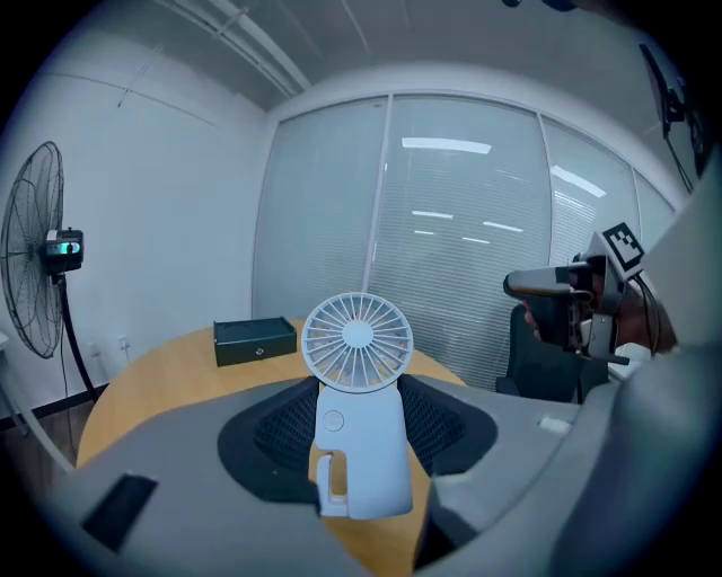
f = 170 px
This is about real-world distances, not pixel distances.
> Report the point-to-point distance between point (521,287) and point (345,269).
Estimated: 104.9 cm.
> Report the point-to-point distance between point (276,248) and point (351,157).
Estimated: 93.9 cm.
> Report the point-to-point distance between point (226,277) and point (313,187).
Estimated: 108.9 cm.
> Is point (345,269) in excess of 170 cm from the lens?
Nope.
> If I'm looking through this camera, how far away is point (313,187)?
Roughly 118.8 cm from the viewpoint.
